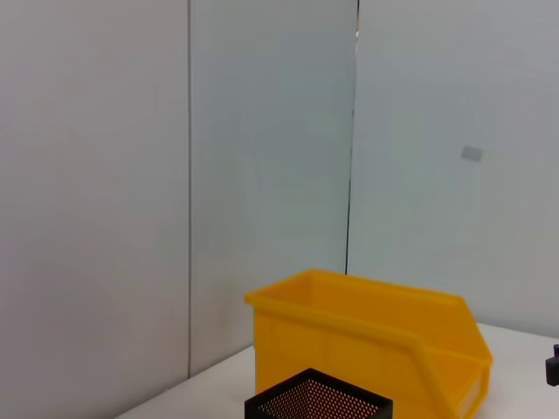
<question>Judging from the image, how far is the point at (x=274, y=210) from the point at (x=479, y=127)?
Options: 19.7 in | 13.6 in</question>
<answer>13.6 in</answer>
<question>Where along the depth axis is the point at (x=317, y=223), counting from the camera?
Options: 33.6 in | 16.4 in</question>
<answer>33.6 in</answer>
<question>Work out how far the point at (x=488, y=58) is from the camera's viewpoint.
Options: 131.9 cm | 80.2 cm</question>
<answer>80.2 cm</answer>
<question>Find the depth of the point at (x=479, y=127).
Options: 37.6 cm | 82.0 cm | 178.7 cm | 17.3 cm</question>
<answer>82.0 cm</answer>
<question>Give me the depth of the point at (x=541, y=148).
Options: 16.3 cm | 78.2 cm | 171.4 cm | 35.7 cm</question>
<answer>78.2 cm</answer>
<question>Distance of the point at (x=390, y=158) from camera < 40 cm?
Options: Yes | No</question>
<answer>No</answer>
